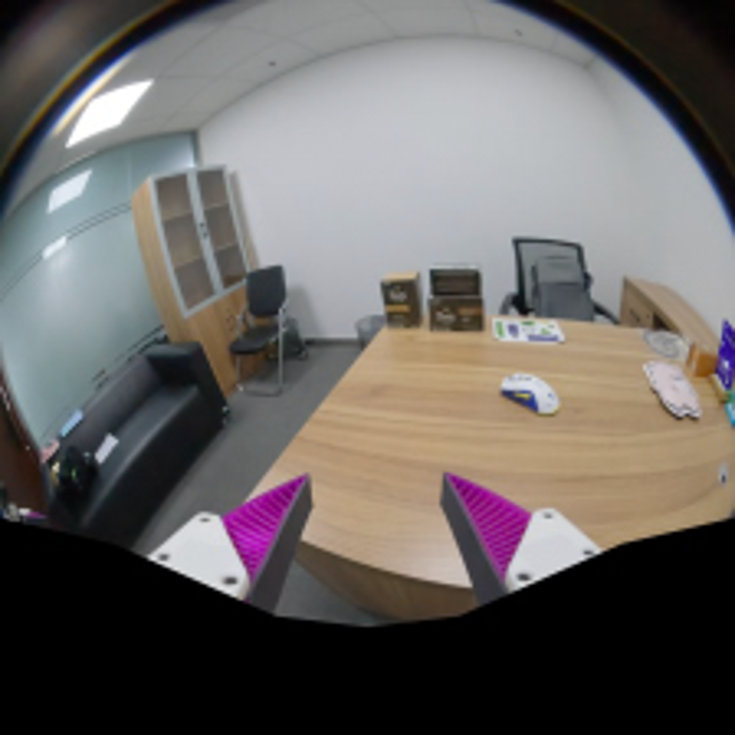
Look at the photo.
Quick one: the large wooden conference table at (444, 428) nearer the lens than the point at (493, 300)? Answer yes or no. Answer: Yes
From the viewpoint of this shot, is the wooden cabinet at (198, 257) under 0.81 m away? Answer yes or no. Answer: No
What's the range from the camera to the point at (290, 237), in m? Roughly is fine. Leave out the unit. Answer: 2.14
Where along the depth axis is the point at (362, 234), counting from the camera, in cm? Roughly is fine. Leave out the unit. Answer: 193
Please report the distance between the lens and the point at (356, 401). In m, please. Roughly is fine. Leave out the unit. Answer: 0.57
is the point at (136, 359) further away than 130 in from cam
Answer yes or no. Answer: No
